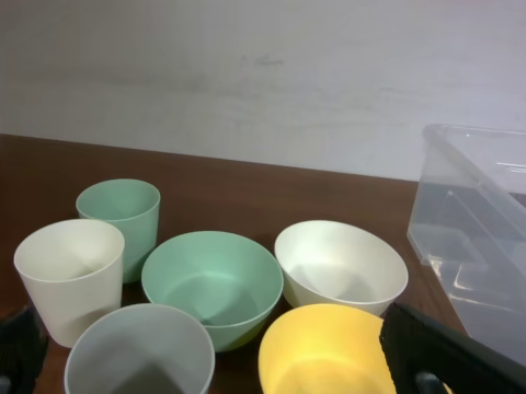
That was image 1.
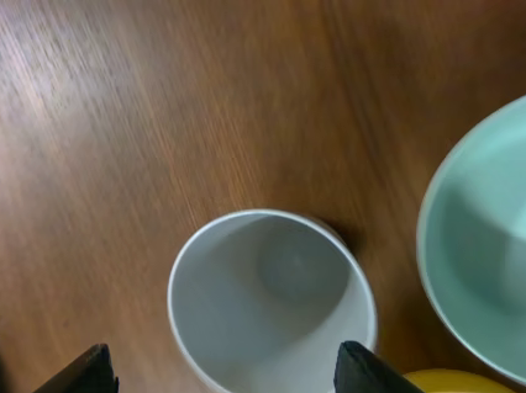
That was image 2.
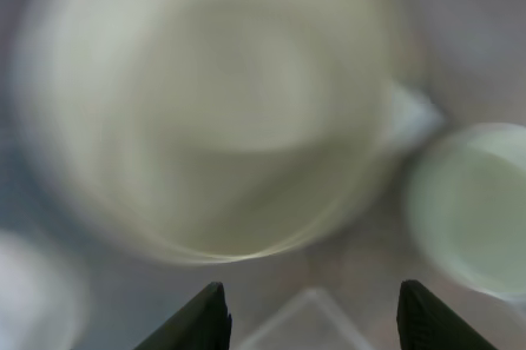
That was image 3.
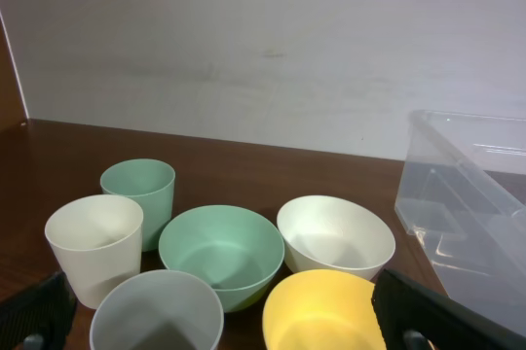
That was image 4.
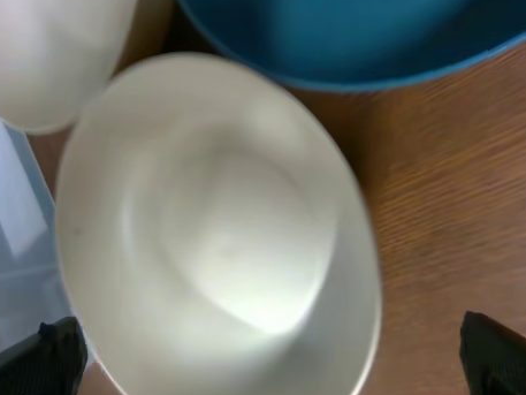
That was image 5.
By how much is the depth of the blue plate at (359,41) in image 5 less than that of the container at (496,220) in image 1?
9.6 cm
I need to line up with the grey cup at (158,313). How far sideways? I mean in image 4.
Left 4.9 cm
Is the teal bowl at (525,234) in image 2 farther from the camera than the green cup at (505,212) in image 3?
No
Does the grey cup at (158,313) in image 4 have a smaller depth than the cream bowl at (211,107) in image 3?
Yes
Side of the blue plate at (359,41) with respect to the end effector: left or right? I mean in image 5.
Right
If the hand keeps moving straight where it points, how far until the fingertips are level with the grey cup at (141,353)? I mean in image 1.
8.9 cm
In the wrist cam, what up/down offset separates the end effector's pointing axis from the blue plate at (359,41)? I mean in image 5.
Up 6.6 cm
